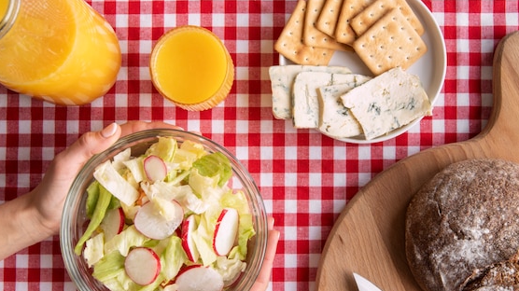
> What's the minimum gripper opening that fits around the small glass of orange juice near 191,68? No need to be exact. Use a full sentence.
The width of the small glass of orange juice near 191,68 is 83 mm.
> Does the blue cheese slice near 387,102 fit in 130 mm of space side to side?
Yes.
> At what distance from the camera does the small glass of orange juice near 191,68 appear? No need to be exact. Use a full sentence.
The camera depth at the small glass of orange juice near 191,68 is 863 mm.
